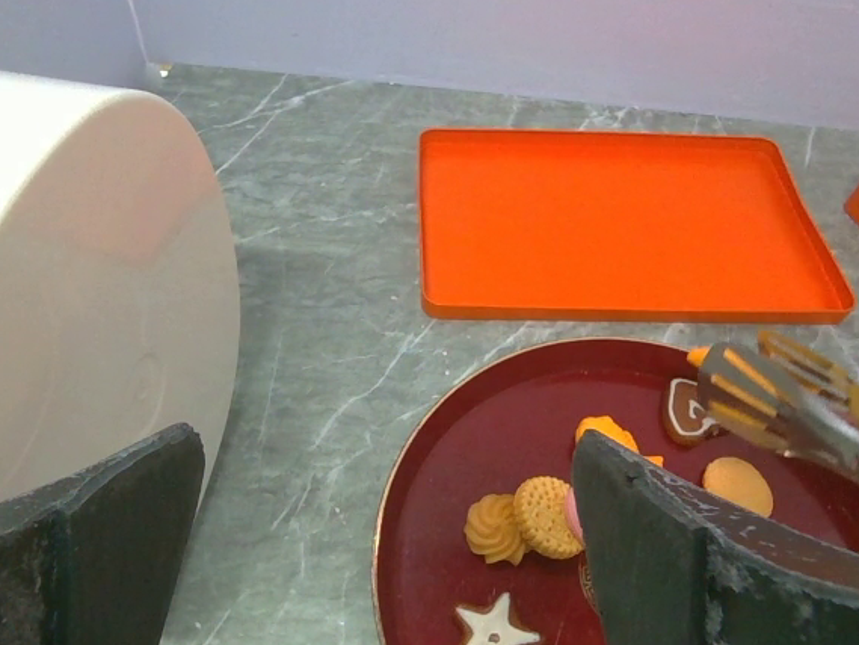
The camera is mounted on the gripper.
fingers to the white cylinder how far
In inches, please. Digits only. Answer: 4.6
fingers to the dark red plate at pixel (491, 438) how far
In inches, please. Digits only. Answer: 10.7
